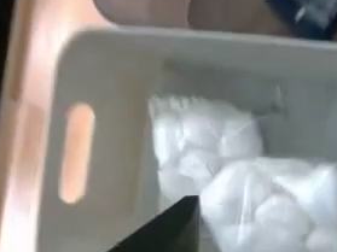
Question: Depth to the pale tray near (87, 82), please. I need it in cm. Answer in JSON.
Answer: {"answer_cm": 22.6}

Question: If I'm looking through this camera, how far away is the spot at pixel (220, 18), in cm? Answer in JSON.
Answer: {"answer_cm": 25.4}

Question: How much deeper does the spot at pixel (203, 29) sit in the image than the spot at pixel (289, 223), in cm? Answer in JSON.
Answer: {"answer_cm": 6.4}

